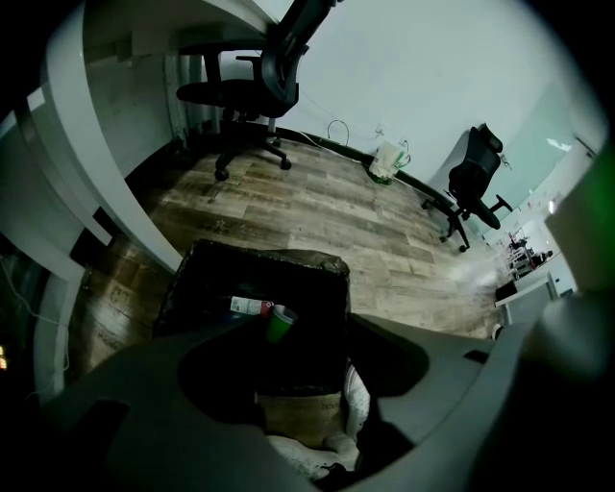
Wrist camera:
What's the range from the camera to the white-labelled container at column 247, row 307?
[A] 20 cm
[B] 36 cm
[B] 36 cm
I want to know how far the black-lined trash bin at column 270, row 257 is from the camera.
[A] 22 cm
[B] 10 cm
[C] 47 cm
[D] 102 cm
[A] 22 cm
What distance separates the surface at column 404, row 211 from the camera?
[A] 101 cm
[B] 61 cm
[C] 37 cm
[D] 167 cm
[A] 101 cm
how far away is the surface at column 372, row 180 from the camera in this shot
[A] 113 cm
[B] 186 cm
[A] 113 cm
Of the two, the surface at column 350, row 181 and the surface at column 391, row 253, which is closest to the camera?
[A] the surface at column 350, row 181
[B] the surface at column 391, row 253
[B] the surface at column 391, row 253
From the camera, how far is the surface at column 408, row 173?
[A] 1022 cm
[B] 130 cm
[C] 259 cm
[D] 514 cm
[B] 130 cm
Measure the straight-line distance from the black-lined trash bin at column 270, row 257 to the white-labelled container at column 247, row 307.
[A] 15 cm
[B] 23 cm
[B] 23 cm
